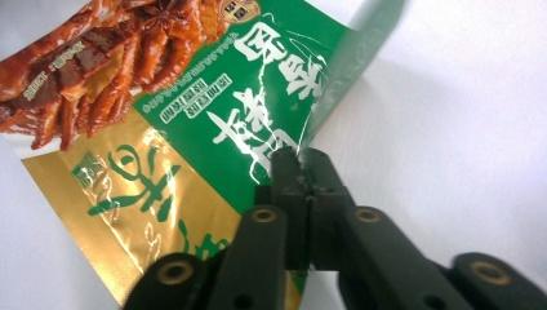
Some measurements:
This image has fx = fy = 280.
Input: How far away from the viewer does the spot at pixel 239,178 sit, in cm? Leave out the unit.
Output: 11.7
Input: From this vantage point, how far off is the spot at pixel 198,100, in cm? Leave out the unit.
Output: 13.0
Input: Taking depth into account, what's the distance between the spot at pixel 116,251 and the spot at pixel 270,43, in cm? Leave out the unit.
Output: 11.8
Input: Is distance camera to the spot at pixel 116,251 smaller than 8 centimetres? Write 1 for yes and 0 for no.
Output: 0
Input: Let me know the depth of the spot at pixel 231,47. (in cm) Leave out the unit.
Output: 14.1
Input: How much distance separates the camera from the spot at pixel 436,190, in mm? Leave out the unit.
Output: 121
